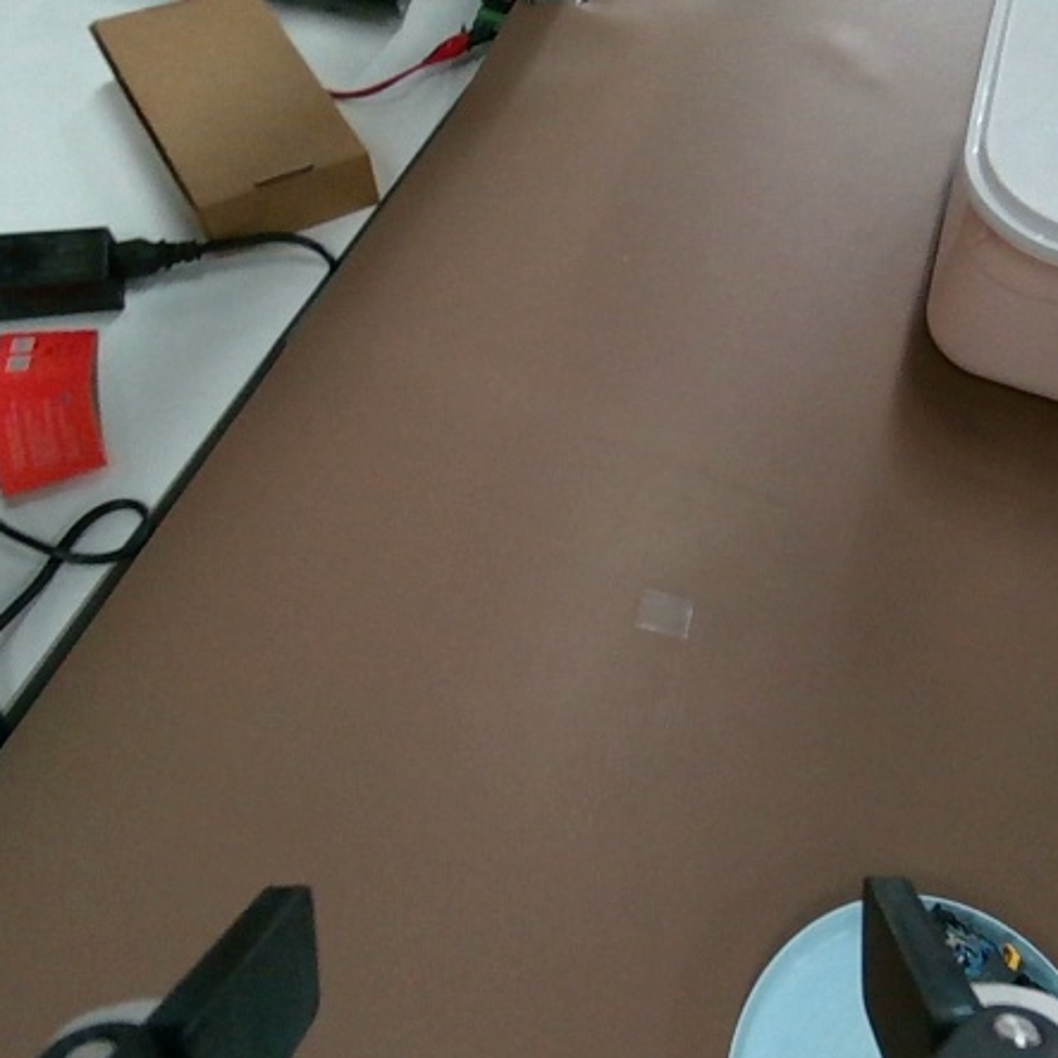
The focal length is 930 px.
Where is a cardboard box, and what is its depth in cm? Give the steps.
Position in the image: (232, 106)
Edges: (161, 155), (310, 69)
Apparent size = sqrt((310 - 161)^2 + (155 - 69)^2) = 172 px
True size: about 11.7 cm
Depth = focal length * true size / apparent size = 930 * 11.7 / 172 = 63.3 cm
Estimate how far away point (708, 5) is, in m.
0.79
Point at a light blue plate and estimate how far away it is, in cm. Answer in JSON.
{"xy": [801, 1052], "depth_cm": 42.5}
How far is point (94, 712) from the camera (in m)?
0.47
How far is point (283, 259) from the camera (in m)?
0.61
